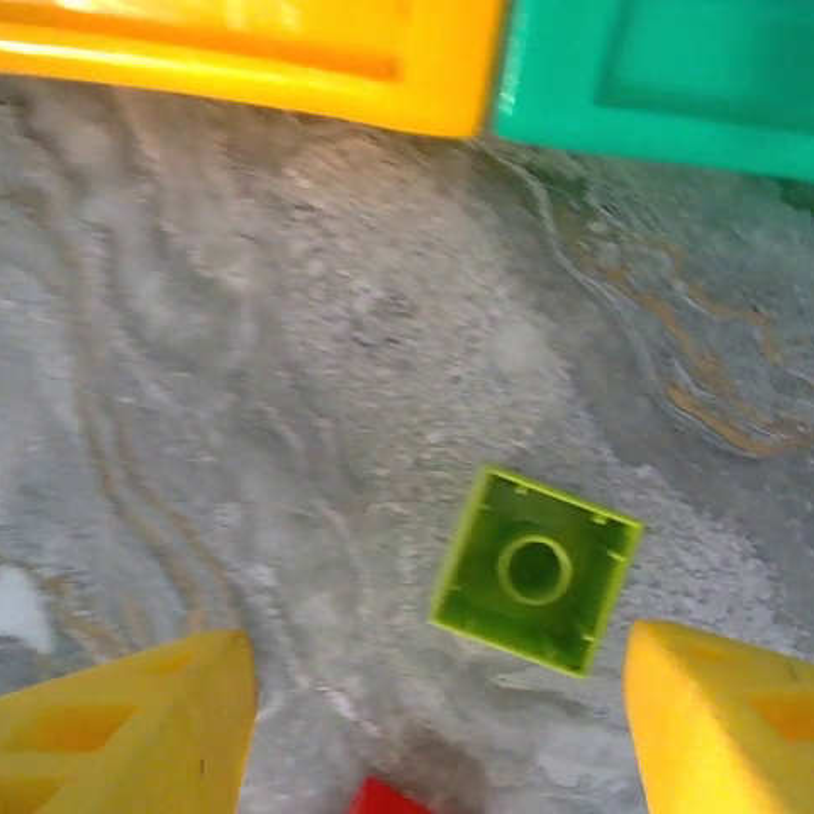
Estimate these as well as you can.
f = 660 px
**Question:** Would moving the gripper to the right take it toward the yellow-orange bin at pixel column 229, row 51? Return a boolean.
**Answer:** false

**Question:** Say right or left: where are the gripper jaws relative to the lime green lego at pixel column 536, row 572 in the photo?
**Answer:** left

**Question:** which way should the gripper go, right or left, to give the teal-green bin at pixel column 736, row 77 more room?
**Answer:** left

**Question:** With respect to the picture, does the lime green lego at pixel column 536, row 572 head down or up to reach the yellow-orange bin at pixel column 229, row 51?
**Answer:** up

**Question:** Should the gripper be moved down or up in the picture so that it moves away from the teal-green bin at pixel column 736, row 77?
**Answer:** down

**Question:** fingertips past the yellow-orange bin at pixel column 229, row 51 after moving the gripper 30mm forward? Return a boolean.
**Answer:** false

